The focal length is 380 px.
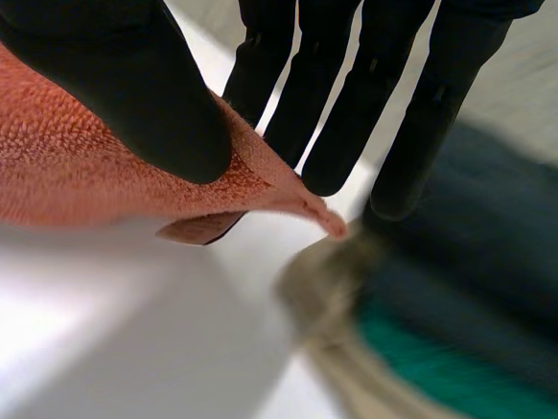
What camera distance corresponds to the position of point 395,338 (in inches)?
8.69

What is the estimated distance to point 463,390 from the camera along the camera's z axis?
210 mm

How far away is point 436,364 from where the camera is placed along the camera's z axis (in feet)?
0.699

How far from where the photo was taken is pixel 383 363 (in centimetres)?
22.1

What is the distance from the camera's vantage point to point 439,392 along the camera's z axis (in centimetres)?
21.3

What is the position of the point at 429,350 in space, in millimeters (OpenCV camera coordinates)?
(85, 80, 215)

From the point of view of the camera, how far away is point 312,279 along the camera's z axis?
22.9cm

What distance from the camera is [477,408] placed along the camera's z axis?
0.685ft

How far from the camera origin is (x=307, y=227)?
1.084 ft

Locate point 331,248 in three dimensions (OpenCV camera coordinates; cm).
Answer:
(3.3, 2.5, 24.3)

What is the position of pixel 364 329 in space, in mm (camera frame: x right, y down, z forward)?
(51, 71, 225)

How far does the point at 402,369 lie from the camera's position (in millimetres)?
219
